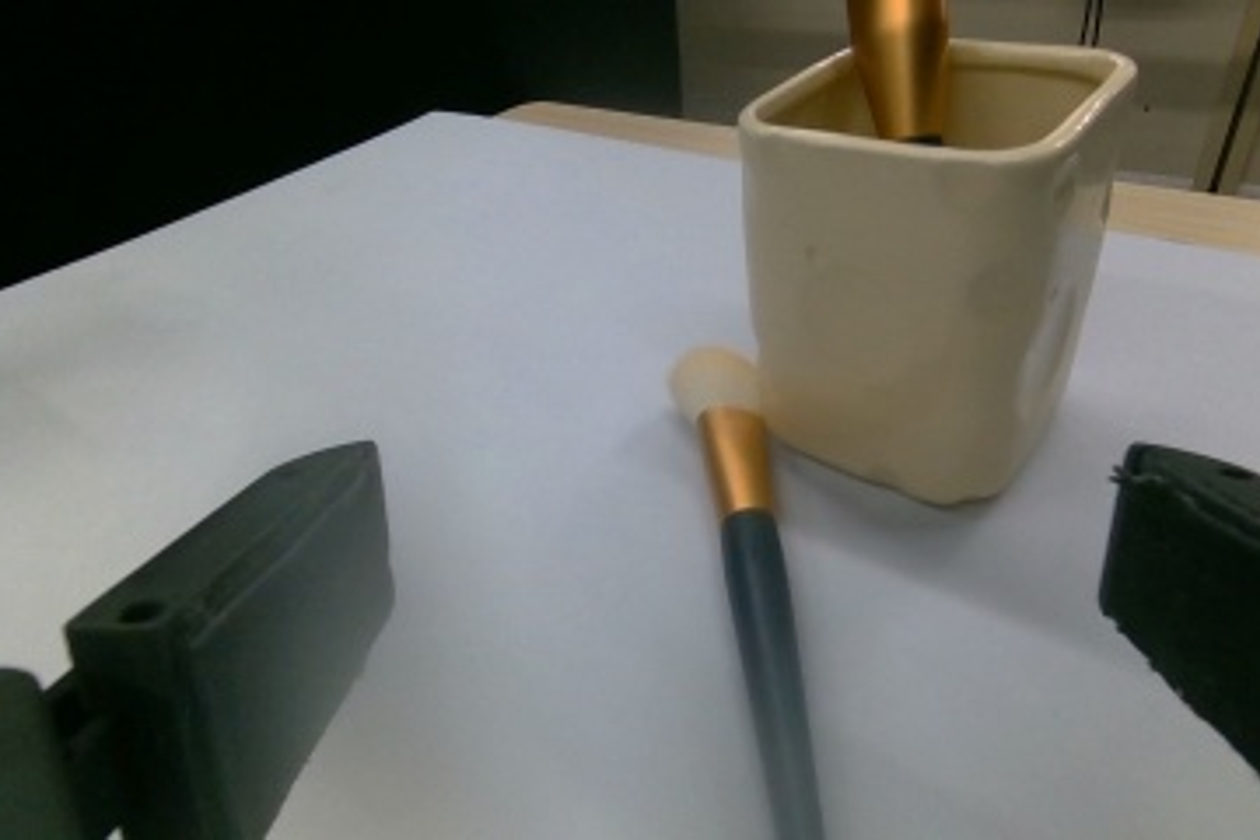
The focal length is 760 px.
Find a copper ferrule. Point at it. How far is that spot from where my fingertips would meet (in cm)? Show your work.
Where the fingertips would meet: pixel (734, 462), depth: about 11.2 cm
Copper ferrule: pixel (733, 432), depth: about 24.2 cm
Forward = object depth - fingertip depth = 24.2 - 11.2 = 13.0 cm
Right of the fingertips: about 1.0 cm
Down from the fingertips: about -0.2 cm
Total distance = sqrt(forward^2 + right^2 + down^2) = sqrt(13.0^2 + 1.0^2 + (-0.2)^2) = 13.0 cm
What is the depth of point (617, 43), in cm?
128.0
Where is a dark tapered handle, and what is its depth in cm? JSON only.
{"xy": [750, 533], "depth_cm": 20.9}
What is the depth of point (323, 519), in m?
0.073
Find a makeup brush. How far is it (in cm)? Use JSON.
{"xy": [715, 376], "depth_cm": 25.8}
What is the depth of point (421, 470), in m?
0.273
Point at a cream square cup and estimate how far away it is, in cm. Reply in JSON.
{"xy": [925, 246], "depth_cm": 17.3}
